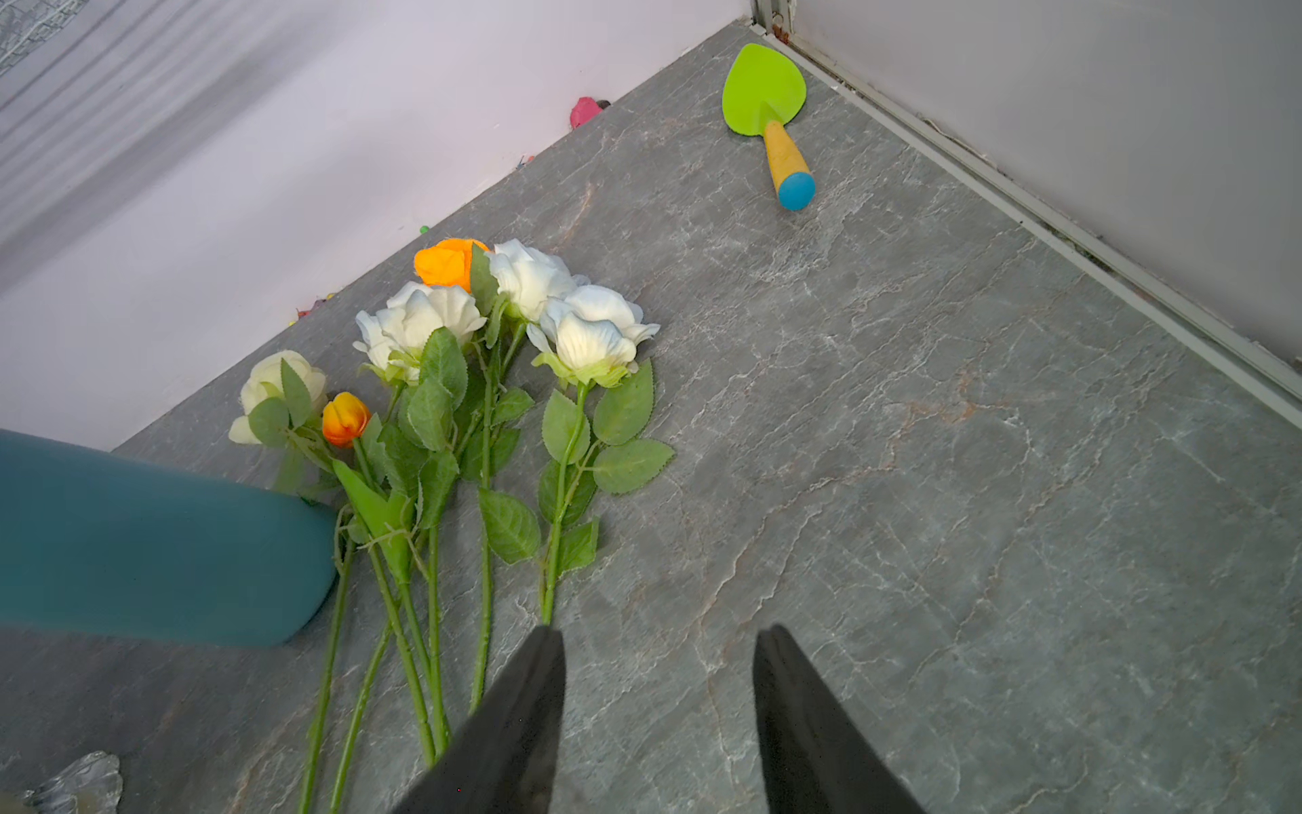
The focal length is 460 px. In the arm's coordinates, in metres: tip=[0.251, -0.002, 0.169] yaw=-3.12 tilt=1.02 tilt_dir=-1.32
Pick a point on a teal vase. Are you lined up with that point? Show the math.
Teal vase: pixel (137, 549)
Where the gripper would land if it went straight down: (766, 669)
Offset right in the picture ~ -0.308 m
Offset up in the picture ~ 0.049 m
Picture right, in the arm's axes = (cos(yaw), sin(yaw)) = (cos(-3.12), sin(-3.12)) = (-1.000, -0.022)
Picture up, in the arm's axes = (-sin(yaw), cos(yaw)) = (0.022, -1.000)
Move = offset right * picture right + offset up * picture up = -0.308 * (-1.000, -0.022) + 0.049 * (0.022, -1.000) = (0.309, -0.042) m
Target = tip + move = (0.251, -0.002) + (0.309, -0.042) = (0.560, -0.044) m
Distance to move = sqrt(0.309**2 + (-0.042)**2) = 0.312 m
Lined up (within 0.02 m)? 0.312 >= 0.02, so no
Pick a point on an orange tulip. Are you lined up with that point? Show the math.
Orange tulip: pixel (346, 416)
Where the gripper would land if it went straight down: (766, 669)
Offset right in the picture ~ -0.296 m
Offset up in the picture ~ 0.156 m
Picture right, in the arm's axes = (cos(yaw), sin(yaw)) = (cos(-3.12), sin(-3.12)) = (-1.000, -0.022)
Picture up, in the arm's axes = (-sin(yaw), cos(yaw)) = (0.022, -1.000)
Move = offset right * picture right + offset up * picture up = -0.296 * (-1.000, -0.022) + 0.156 * (0.022, -1.000) = (0.299, -0.149) m
Target = tip + move = (0.251, -0.002) + (0.299, -0.149) = (0.550, -0.151) m
Distance to move = sqrt(0.299**2 + (-0.149)**2) = 0.334 m
Lined up (within 0.02 m)? 0.334 >= 0.02, so no
